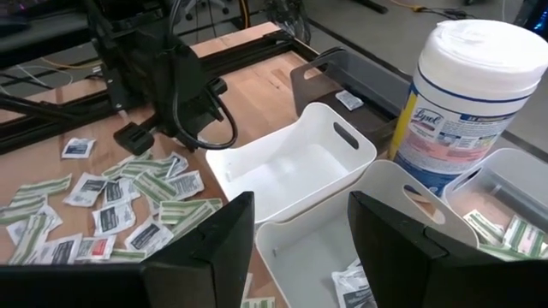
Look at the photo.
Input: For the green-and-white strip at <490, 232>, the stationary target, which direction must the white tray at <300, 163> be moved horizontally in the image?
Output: right
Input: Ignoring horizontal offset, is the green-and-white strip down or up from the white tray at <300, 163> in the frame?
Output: down
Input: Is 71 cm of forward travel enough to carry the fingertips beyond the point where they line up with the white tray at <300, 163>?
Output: yep
